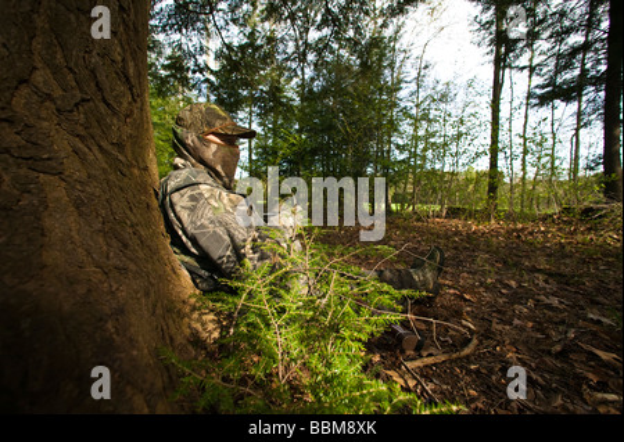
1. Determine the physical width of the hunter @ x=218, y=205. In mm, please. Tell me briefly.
Probably around 509 millimetres.
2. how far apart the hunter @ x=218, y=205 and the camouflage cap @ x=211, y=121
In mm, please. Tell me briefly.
About 436 millimetres, straight-line.
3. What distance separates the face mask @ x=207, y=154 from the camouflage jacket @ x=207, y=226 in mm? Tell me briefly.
Around 379 millimetres.
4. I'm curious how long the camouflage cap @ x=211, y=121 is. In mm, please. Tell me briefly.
Best guess, 310 millimetres.
